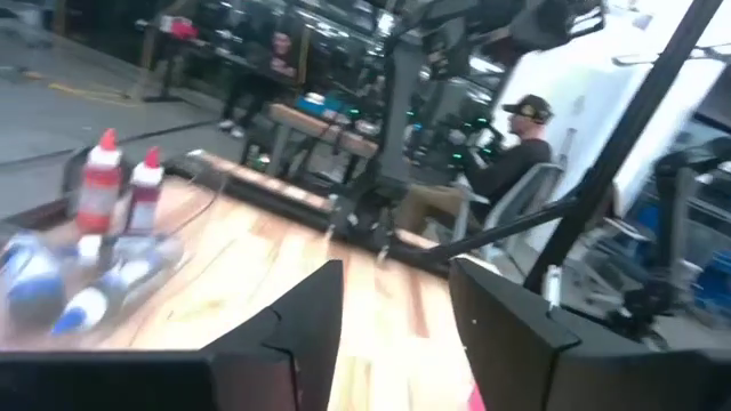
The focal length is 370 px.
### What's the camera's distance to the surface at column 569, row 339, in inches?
roughly 2.4 in

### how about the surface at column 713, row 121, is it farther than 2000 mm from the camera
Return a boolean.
true

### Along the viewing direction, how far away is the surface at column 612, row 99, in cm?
roughly 382.2 cm

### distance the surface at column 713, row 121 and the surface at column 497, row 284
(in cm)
roughly 456.0 cm

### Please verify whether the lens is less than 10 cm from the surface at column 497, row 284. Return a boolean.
true

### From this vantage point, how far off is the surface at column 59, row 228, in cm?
roughly 43.1 cm

